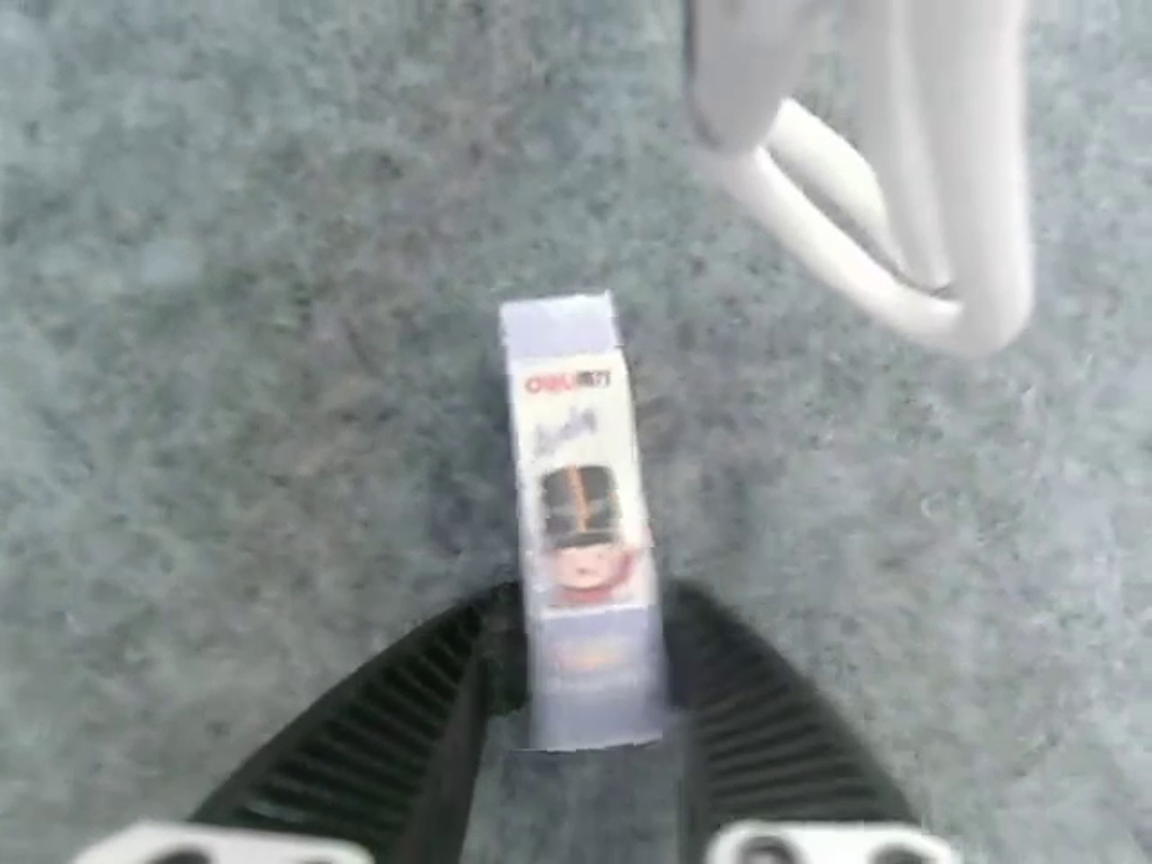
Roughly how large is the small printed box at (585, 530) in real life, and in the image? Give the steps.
Actual size ≈ 6.6 cm
Edges: (568, 297), (602, 746)
Size in the image = √((602 - 568)² + (746 - 297)²) = 450 px
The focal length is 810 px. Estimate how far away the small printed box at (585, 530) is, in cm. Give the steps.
Depth = focal length · actual size / size in the image = 810 · 6.6 / 450 = 11.9 cm
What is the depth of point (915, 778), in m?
0.144
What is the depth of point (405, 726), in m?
0.095
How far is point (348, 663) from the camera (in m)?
0.130
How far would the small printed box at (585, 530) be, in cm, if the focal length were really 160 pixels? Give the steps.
Depth = focal length · actual size / size in the image = 160 · 6.6 / 450 = 2.3 cm
